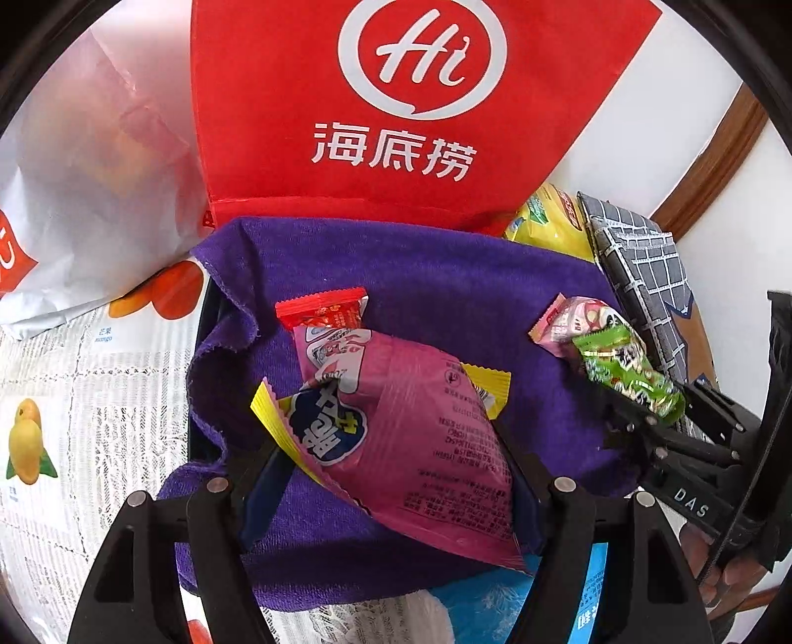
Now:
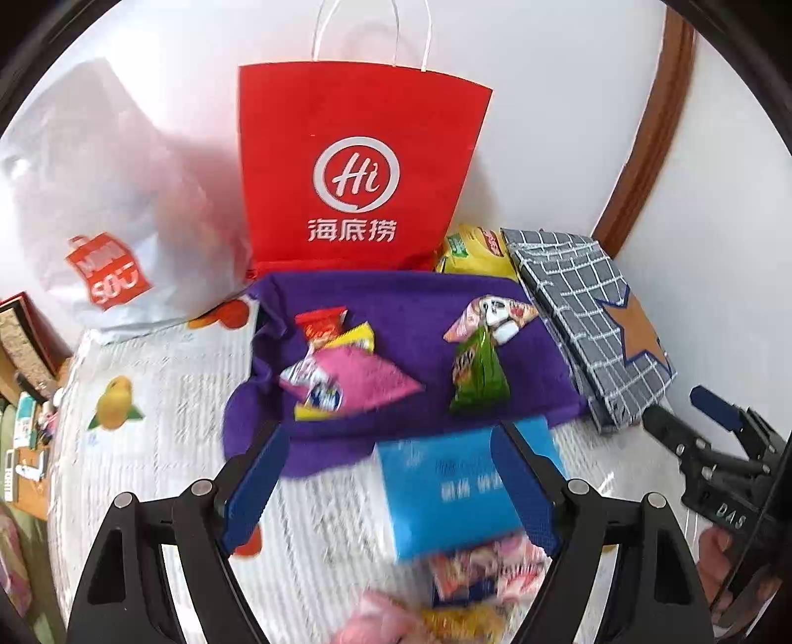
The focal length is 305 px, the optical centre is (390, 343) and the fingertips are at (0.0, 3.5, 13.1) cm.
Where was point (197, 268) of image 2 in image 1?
[105, 219]
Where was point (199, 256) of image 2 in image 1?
[106, 197]
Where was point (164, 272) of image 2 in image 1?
[48, 234]
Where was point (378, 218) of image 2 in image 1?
[447, 137]
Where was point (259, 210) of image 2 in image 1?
[218, 99]
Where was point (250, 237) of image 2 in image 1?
[200, 152]
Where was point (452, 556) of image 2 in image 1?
out of view
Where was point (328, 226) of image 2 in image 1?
[352, 137]
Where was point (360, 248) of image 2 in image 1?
[404, 186]
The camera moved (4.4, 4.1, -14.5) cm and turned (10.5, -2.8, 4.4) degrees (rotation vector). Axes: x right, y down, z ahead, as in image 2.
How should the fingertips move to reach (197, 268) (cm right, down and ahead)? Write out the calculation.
Same point in image 1: (105, 219)
Lens distortion: too large to triangulate
Estimated depth ≈ 26.5 cm
Right of the camera ≈ -20.0 cm
Down from the camera ≈ -7.8 cm
From the fingertips = (right, down, depth) − fingertips = (-20.0, -7.8, 26.5) − (0.0, 3.5, 13.1) = (-20.0, -11.3, 13.4) cm
If I closed now, would that point be between the fingertips? no
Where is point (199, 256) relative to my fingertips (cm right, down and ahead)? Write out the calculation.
Same point in image 1: (106, 197)
Lens distortion: too large to triangulate
Estimated depth ≈ 26.0 cm
Right of the camera ≈ -19.6 cm
Down from the camera ≈ -9.0 cm
From the fingertips = (right, down, depth) − fingertips = (-19.6, -9.0, 26.0) − (0.0, 3.5, 13.1) = (-19.6, -12.5, 12.9) cm
If I closed now, would that point be between the fingertips? no
